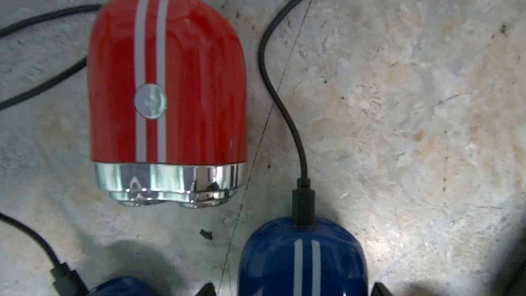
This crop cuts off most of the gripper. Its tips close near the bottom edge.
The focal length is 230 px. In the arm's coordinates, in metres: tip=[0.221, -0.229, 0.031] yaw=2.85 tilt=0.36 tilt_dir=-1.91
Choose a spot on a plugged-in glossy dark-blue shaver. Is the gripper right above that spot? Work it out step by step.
Plugged-in glossy dark-blue shaver: pixel (331, 270)
Going straight down, the gripper lands at: (292, 290)
Offset right in the picture: about 0.014 m
Offset up in the picture: about 0.014 m
Picture right, in the arm's axes = (cos(yaw), sin(yaw)) = (cos(2.85), sin(2.85)) = (-0.958, 0.287)
Picture up, in the arm's axes = (-sin(yaw), cos(yaw)) = (-0.287, -0.958)
Move = offset right * picture right + offset up * picture up = 0.014 * (-0.958, 0.287) + 0.014 * (-0.287, -0.958) = (-0.017, -0.009) m
Goal = tip + move = (0.221, -0.229) + (-0.017, -0.009) = (0.204, -0.238) m
Length of the move = sqrt((-0.017)^2 + (-0.009)^2) = 0.019 m
Lined up (within 0.02 m)? 0.019 < 0.02, so yes
